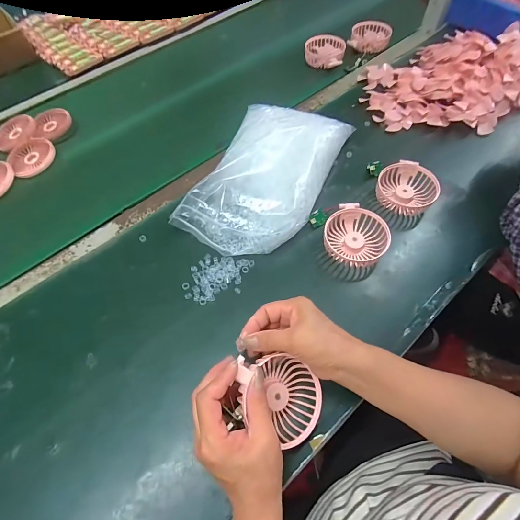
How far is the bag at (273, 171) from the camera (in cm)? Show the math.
Edge pixels: (317, 114), (217, 251)
Actual size ≈ 26.7 cm
Size in pixels = √((317 - 217)² + (251 - 114)²) = 170 px
Focal length ≈ 310 px
Depth = focal length · actual size / size in pixels = 310 · 26.7 / 170 = 48.7 cm
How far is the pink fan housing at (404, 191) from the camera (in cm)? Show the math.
Edge pixels: (375, 188), (440, 188)
Actual size ≈ 10.2 cm
Size in pixels = 440 - 375 = 65 px
Depth = focal length · actual size / size in pixels = 310 · 10.2 / 65 = 48.6 cm
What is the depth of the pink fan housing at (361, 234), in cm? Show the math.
Edge pixels: (323, 234), (391, 234)
Actual size ≈ 9.8 cm
Size in pixels = 391 - 323 = 68 px
Depth = focal length · actual size / size in pixels = 310 · 9.8 / 68 = 44.7 cm
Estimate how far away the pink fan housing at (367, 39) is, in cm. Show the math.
Edge pixels: (347, 40), (390, 40)
Actual size ≈ 9.9 cm
Size in pixels = 390 - 347 = 43 px
Depth = focal length · actual size / size in pixels = 310 · 9.9 / 43 = 71.4 cm
